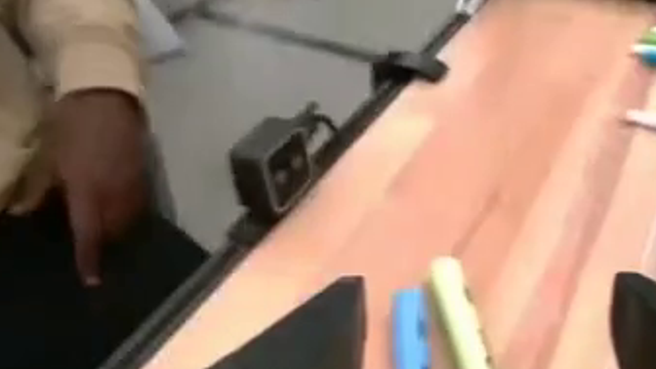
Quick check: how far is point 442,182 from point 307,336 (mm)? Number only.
351
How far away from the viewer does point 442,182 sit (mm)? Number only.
422
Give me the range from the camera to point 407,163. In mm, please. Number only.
442
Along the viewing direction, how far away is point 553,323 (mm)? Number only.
325
